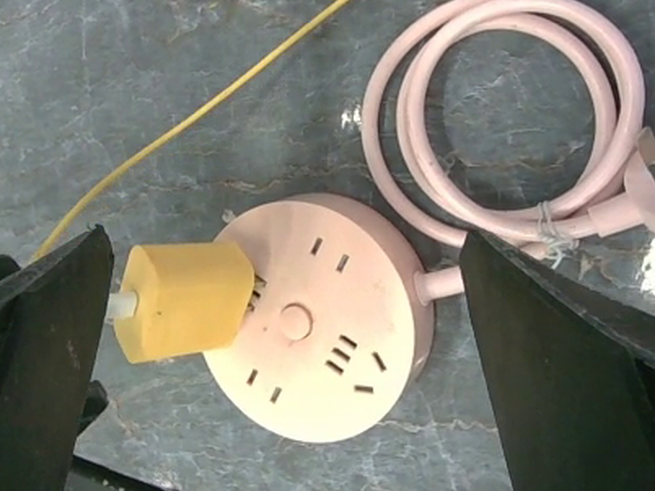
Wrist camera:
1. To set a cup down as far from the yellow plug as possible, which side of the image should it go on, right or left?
right
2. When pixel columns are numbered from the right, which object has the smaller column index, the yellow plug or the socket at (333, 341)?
the socket
